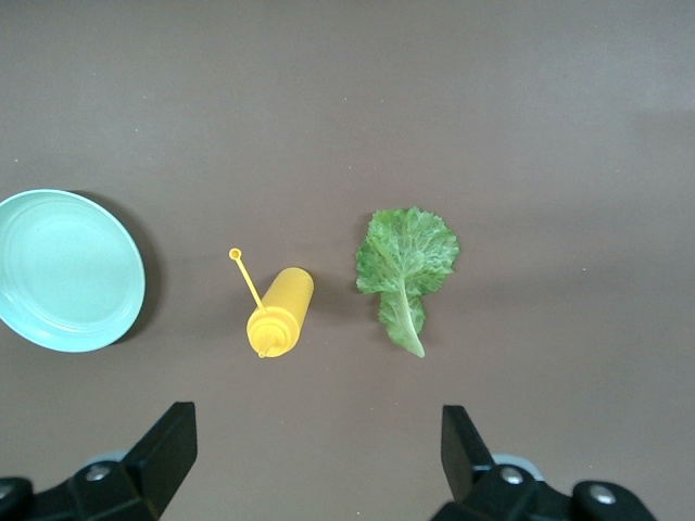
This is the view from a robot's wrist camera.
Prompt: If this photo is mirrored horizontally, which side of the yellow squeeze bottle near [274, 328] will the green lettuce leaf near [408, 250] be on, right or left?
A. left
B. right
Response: A.

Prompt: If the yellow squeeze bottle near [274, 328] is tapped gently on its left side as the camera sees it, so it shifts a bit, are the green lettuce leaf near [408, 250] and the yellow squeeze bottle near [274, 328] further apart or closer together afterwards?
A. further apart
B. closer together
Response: B.

